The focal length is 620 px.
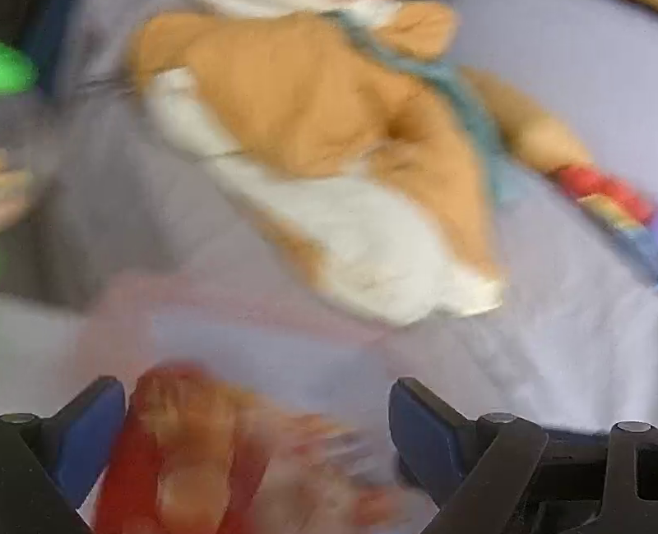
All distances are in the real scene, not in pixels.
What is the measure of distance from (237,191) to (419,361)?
37.3 cm

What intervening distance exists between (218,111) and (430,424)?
0.879 meters

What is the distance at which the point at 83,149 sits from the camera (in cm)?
109.2

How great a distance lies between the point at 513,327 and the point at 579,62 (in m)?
0.721

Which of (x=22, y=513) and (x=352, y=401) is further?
(x=352, y=401)

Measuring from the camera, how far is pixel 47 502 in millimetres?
69

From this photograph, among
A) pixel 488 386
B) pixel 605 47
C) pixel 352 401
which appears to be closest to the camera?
pixel 352 401

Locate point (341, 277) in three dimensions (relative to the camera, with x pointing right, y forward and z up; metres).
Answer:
(0.017, 0.800, -0.013)

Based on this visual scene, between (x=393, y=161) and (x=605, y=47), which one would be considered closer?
(x=393, y=161)

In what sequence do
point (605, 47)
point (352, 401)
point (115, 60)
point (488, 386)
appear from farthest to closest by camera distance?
1. point (605, 47)
2. point (115, 60)
3. point (488, 386)
4. point (352, 401)

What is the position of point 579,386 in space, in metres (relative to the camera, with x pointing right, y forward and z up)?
(0.418, 0.949, -0.199)

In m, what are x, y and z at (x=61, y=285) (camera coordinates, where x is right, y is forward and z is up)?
(-0.488, 1.052, -0.037)

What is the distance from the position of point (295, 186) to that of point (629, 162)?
787mm

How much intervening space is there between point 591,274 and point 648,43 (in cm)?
64.2

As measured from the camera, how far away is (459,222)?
3.116ft

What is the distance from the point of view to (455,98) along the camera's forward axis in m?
1.150

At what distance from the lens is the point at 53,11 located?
122.8 cm

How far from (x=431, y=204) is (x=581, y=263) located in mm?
324

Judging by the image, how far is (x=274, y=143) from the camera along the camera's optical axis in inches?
35.82

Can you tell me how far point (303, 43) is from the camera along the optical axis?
0.957 meters

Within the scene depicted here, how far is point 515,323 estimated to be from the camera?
3.501 feet

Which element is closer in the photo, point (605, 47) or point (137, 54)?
point (137, 54)

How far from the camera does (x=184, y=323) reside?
0.329 metres
